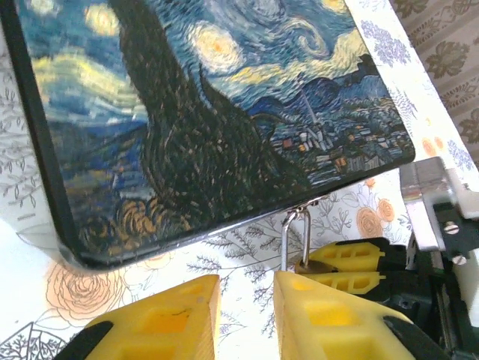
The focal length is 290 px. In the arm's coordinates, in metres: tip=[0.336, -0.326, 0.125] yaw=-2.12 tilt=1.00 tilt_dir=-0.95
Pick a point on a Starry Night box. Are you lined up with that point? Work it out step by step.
Starry Night box: at (224, 112)
Going straight down, the gripper lands at: (217, 291)
Gap right in the picture ≈ 0.000 m
Gap up in the picture ≈ 0.081 m
Picture right, in the arm's axes = (cos(yaw), sin(yaw)) = (cos(-2.12), sin(-2.12)) = (-0.522, -0.853)
Picture up, in the arm's axes = (-sin(yaw), cos(yaw)) = (0.853, -0.522)
Move = gap right × picture right + gap up × picture up = 0.000 × (-0.522, -0.853) + 0.081 × (0.853, -0.522) = (0.069, -0.042) m
New position = tip + move = (0.336, -0.326) + (0.069, -0.042) = (0.405, -0.368) m
Distance to move = √(0.069² + (-0.042)²) = 0.081 m
Lined up (within 0.02 m)? 0.081 ≥ 0.02, so no
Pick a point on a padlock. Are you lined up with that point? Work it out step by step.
Padlock: at (308, 264)
Going straight down, the gripper lands at: (217, 291)
Gap right in the picture ≈ 0.106 m
Gap up in the picture ≈ 0.026 m
Picture right, in the arm's axes = (cos(yaw), sin(yaw)) = (cos(-2.12), sin(-2.12)) = (-0.522, -0.853)
Picture up, in the arm's axes = (-sin(yaw), cos(yaw)) = (0.853, -0.522)
Move = gap right × picture right + gap up × picture up = 0.106 × (-0.522, -0.853) + 0.026 × (0.853, -0.522) = (-0.033, -0.104) m
New position = tip + move = (0.336, -0.326) + (-0.033, -0.104) = (0.303, -0.430) m
Distance to move = √((-0.033)² + (-0.104)²) = 0.109 m
Lined up (within 0.02 m)? 0.109 ≥ 0.02, so no
